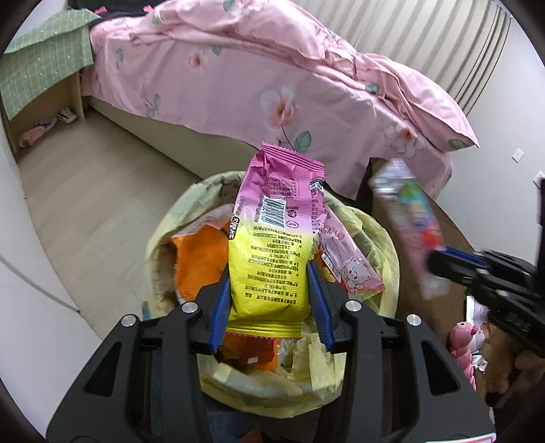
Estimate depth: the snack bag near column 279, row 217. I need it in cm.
12.6 centimetres
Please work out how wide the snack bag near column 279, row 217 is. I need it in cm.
5.1 centimetres
